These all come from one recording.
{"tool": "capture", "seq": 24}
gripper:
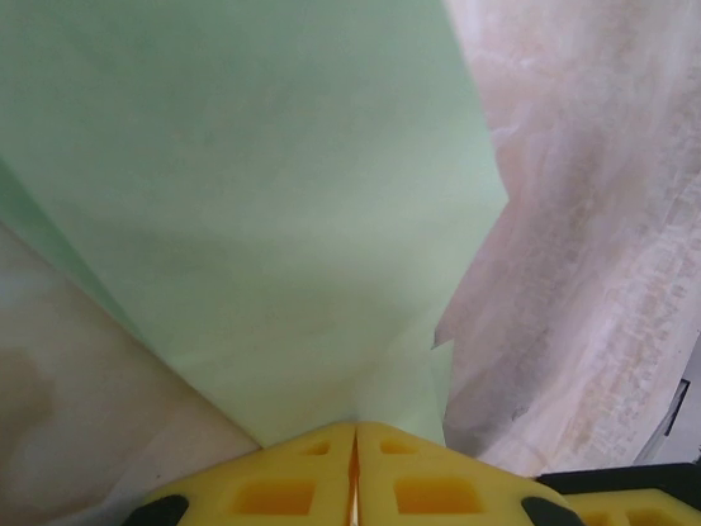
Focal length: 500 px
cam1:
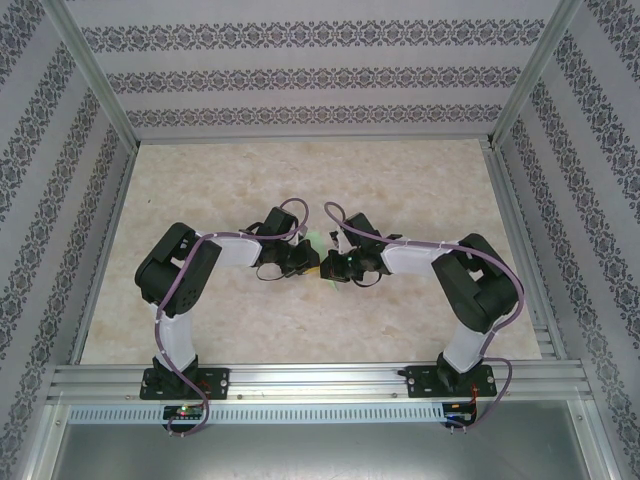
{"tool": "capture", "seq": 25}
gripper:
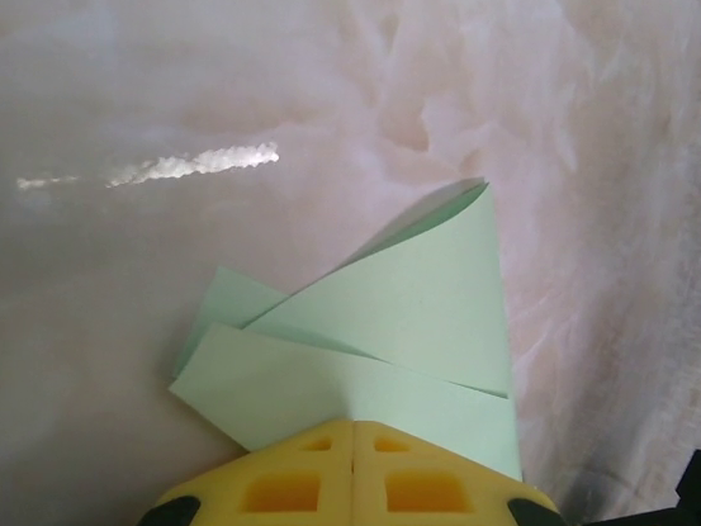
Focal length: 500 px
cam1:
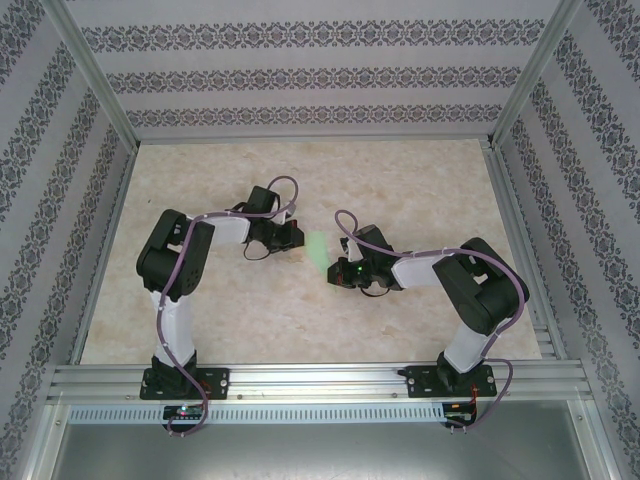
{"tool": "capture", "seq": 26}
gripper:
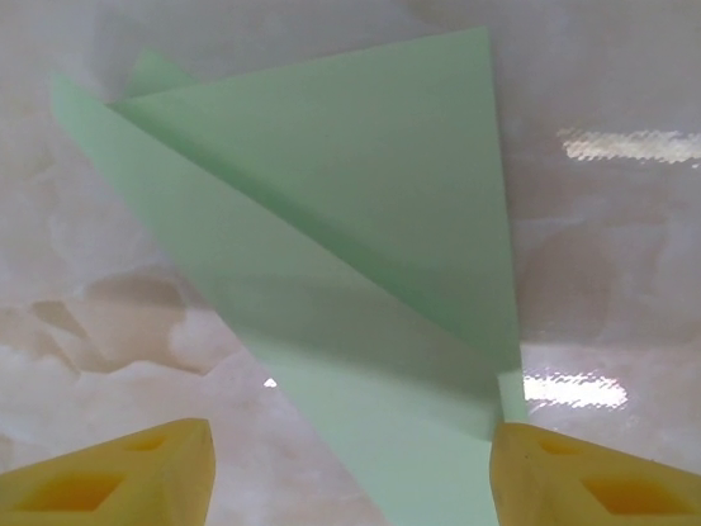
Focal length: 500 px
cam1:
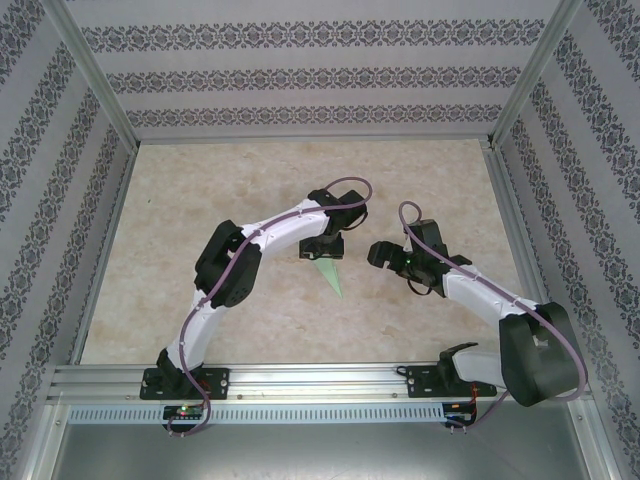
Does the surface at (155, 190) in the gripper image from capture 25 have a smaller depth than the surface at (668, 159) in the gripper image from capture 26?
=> yep
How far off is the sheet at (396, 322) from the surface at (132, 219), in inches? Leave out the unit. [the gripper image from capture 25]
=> 2.2
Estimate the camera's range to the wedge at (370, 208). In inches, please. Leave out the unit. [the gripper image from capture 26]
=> 4.1
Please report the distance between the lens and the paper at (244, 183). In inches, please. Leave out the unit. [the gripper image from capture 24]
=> 2.3
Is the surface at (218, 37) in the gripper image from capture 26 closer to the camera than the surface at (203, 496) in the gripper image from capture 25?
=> nope
